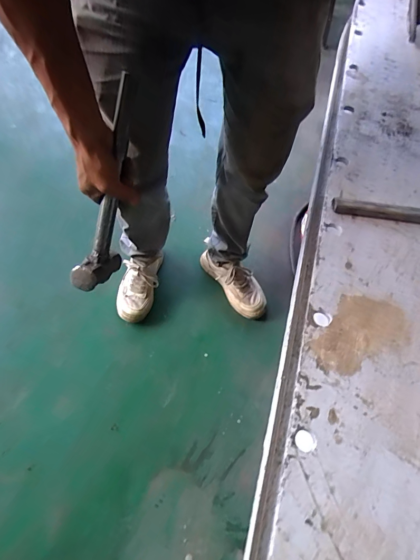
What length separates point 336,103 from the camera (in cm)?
81.2

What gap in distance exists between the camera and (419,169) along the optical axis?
1.851 ft

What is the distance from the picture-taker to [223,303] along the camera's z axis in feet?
3.35

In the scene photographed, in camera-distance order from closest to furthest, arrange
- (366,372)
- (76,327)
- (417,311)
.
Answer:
1. (366,372)
2. (417,311)
3. (76,327)

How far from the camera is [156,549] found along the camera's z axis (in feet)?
2.43

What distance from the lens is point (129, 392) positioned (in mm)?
882

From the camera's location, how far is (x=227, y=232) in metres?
0.87

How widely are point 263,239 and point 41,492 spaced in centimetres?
96.2

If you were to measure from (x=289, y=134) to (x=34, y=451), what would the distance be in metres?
0.95

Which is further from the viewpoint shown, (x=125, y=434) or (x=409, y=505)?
(x=125, y=434)

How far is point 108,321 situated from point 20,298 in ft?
0.99

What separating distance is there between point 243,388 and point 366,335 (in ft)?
1.80

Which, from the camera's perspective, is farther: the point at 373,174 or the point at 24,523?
the point at 24,523

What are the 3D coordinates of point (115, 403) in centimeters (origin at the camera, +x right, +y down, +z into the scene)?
(-24.8, 32.6, 87.1)

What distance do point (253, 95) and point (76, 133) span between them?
302mm

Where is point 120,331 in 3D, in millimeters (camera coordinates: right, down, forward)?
(-271, 158, 1004)

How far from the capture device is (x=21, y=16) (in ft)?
1.15

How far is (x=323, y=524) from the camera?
1.051 feet

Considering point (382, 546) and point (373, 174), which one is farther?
point (373, 174)

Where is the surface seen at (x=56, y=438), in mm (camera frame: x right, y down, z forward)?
(-388, 402, 838)

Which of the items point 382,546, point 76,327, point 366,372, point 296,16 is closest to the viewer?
point 382,546

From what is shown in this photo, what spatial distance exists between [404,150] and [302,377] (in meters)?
0.46

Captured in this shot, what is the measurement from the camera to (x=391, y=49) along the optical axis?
75.0 centimetres
